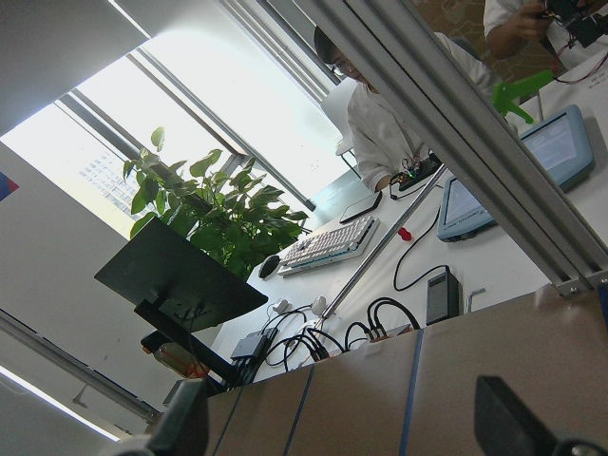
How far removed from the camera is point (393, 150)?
155.9 centimetres

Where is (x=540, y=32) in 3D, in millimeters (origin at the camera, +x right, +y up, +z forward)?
(606, 506, 1138)

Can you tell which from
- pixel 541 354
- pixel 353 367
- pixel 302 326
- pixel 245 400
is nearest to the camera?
pixel 541 354

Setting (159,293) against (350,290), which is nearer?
(350,290)

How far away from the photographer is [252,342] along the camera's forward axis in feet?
3.96

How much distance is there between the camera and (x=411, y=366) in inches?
23.81

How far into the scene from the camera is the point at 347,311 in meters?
0.98

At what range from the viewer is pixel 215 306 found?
3.610ft

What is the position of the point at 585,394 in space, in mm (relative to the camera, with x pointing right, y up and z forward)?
(259, -154, 406)

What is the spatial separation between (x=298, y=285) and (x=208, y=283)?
0.34m

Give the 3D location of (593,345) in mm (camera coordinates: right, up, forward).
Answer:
(282, -115, 432)

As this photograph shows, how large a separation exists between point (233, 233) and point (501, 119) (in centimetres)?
265.1

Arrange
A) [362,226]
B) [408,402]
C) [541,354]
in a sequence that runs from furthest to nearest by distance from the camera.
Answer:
[362,226], [408,402], [541,354]

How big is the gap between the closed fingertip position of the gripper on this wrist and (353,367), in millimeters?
572

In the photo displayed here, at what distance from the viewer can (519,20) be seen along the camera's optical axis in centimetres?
118.1

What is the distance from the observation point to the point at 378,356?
67.3 centimetres

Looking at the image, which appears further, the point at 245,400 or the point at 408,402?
the point at 245,400

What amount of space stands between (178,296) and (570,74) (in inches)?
41.38

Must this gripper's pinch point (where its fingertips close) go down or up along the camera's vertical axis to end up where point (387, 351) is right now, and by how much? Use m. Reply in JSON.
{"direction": "down", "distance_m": 0.128}

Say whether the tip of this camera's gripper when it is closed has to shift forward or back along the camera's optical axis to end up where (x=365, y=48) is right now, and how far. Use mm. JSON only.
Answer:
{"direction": "forward", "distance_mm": 214}

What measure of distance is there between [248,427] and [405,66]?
0.71 metres

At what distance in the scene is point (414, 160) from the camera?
1.22 m

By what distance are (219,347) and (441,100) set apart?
1248 millimetres

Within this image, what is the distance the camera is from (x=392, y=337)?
676mm

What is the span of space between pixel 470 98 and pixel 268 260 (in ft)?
4.16

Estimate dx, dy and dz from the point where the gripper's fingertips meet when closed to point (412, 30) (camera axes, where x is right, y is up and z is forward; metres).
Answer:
(0.075, 0.218, 0.199)

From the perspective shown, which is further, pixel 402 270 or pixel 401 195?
pixel 401 195
